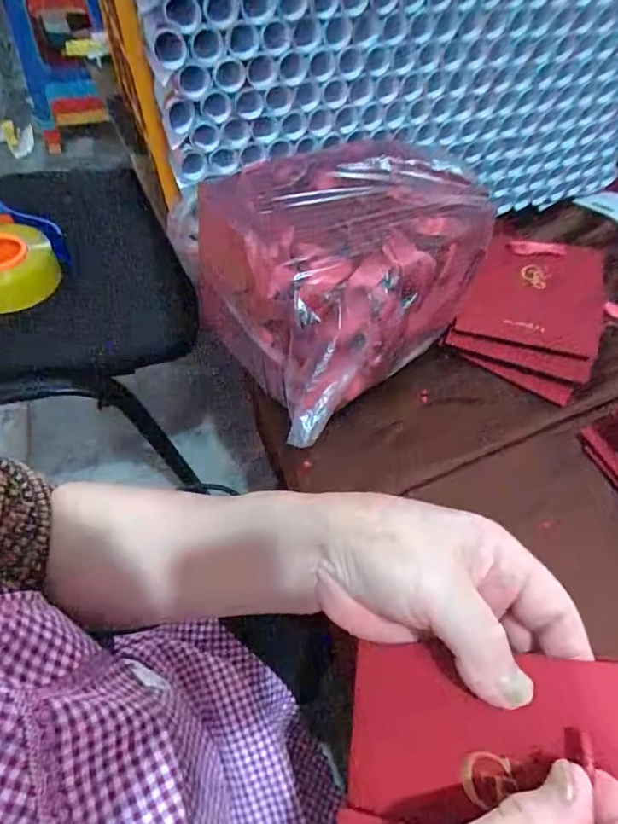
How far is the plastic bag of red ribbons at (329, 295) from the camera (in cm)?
48.0
